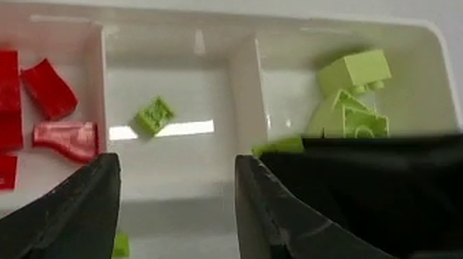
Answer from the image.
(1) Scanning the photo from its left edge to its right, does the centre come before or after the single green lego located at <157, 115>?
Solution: after
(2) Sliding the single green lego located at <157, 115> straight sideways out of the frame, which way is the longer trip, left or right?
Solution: right
